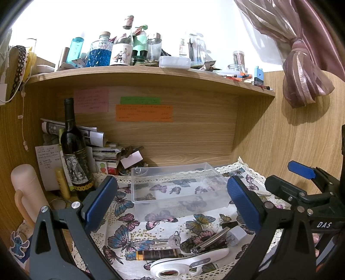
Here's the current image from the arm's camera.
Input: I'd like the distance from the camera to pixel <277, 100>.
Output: Relative to the camera, pixel <277, 100> sits at a depth of 0.339 m.
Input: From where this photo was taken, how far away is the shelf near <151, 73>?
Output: From the viewpoint of this photo, the shelf near <151, 73> is 0.240 m away.
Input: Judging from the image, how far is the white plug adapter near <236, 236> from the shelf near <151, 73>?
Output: The actual distance between the white plug adapter near <236, 236> and the shelf near <151, 73> is close to 0.374 m.
